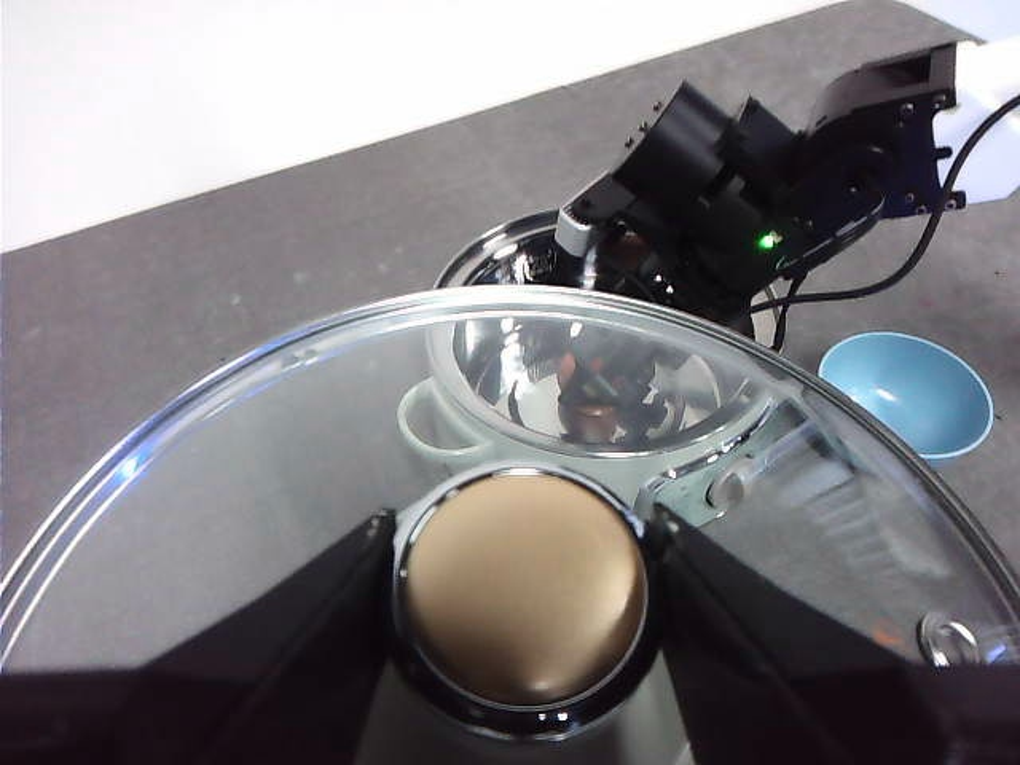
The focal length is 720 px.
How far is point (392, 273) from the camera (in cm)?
73.4
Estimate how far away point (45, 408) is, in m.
0.64
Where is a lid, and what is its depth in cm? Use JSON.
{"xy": [321, 480], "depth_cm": 19.6}
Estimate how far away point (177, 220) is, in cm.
81.6
